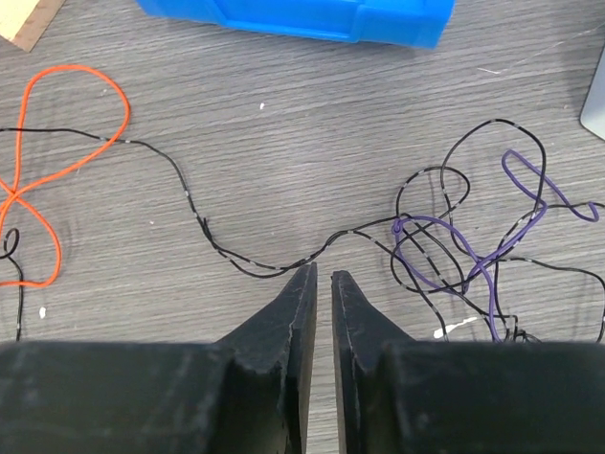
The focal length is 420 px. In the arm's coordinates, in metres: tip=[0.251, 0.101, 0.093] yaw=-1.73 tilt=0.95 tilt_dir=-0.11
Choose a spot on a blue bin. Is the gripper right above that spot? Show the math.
Blue bin: pixel (405, 23)
Going straight down, the gripper lands at: (334, 270)
Gap right in the image ≈ 0.035 m
Gap up in the image ≈ 0.116 m
Image right, in the arm's axes = (cos(yaw), sin(yaw)) = (cos(-1.73), sin(-1.73)) = (-0.159, -0.987)
Image up, in the arm's axes = (-sin(yaw), cos(yaw)) = (0.987, -0.159)
Move = gap right · image right + gap up · image up = 0.035 · (-0.159, -0.987) + 0.116 · (0.987, -0.159) = (0.109, -0.053) m
New position = tip + move = (0.251, 0.101) + (0.109, -0.053) = (0.360, 0.048) m
Length of the move = √(0.109² + (-0.053)²) = 0.121 m
Lined up (within 0.02 m)? 0.121 ≥ 0.02, so no
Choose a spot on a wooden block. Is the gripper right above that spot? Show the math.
Wooden block: pixel (22, 26)
Going straight down, the gripper lands at: (334, 270)
Gap right in the image ≈ -0.174 m
Gap up in the image ≈ 0.135 m
Image right, in the arm's axes = (cos(yaw), sin(yaw)) = (cos(-1.73), sin(-1.73)) = (-0.159, -0.987)
Image up, in the arm's axes = (-sin(yaw), cos(yaw)) = (0.987, -0.159)
Move = gap right · image right + gap up · image up = -0.174 · (-0.159, -0.987) + 0.135 · (0.987, -0.159) = (0.161, 0.150) m
New position = tip + move = (0.251, 0.101) + (0.161, 0.150) = (0.412, 0.251) m
Length of the move = √(0.161² + 0.150²) = 0.220 m
Lined up (within 0.02 m)? 0.220 ≥ 0.02, so no
